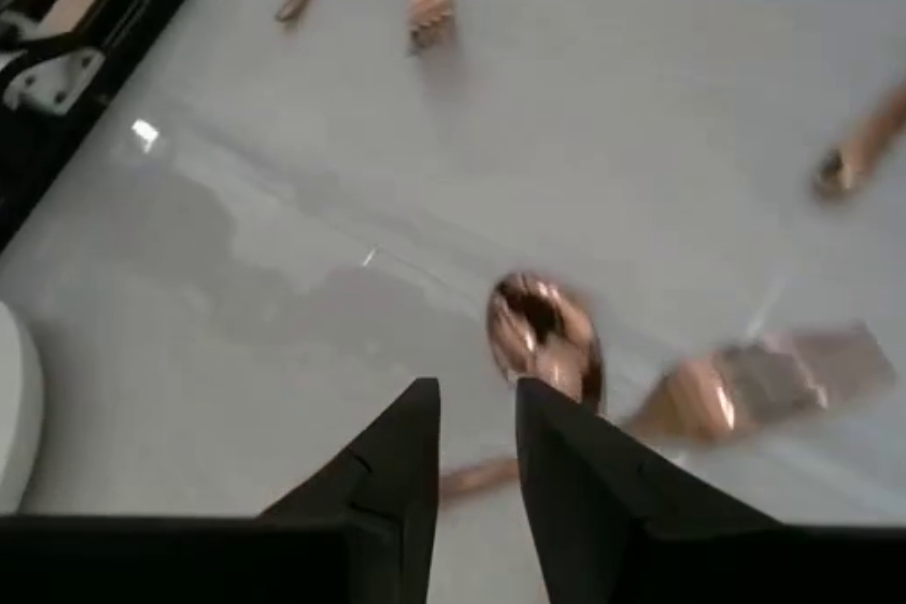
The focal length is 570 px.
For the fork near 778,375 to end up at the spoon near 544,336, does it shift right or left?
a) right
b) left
b)
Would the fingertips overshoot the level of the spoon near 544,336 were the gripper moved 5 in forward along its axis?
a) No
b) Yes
b)
